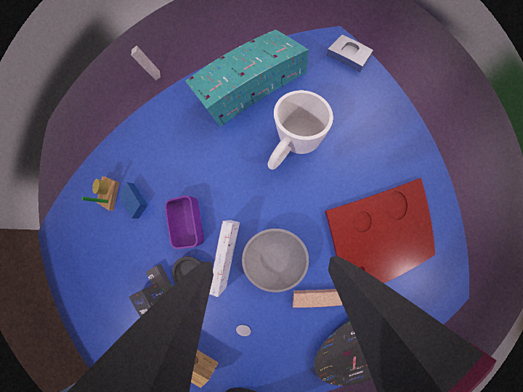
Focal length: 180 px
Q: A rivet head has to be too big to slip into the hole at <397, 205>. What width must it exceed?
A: about 4.4 centimeters
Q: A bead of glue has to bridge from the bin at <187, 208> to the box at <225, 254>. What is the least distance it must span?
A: about 3.6 centimeters
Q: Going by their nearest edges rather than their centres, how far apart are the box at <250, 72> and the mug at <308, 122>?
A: about 5.6 centimeters
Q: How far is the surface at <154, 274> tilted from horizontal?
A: about 0°
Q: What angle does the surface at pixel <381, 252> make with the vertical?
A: about 90°
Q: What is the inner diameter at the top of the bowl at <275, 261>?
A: about 8.2 centimeters
